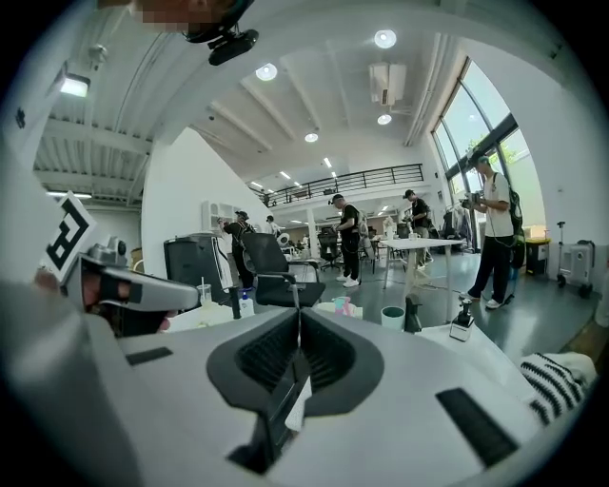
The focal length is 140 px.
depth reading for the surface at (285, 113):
4.70 m.
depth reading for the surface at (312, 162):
6.18 m.
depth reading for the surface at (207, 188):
2.80 m.
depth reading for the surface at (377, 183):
5.41 m.
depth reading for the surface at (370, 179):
5.47 m.
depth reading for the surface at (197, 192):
2.52 m.
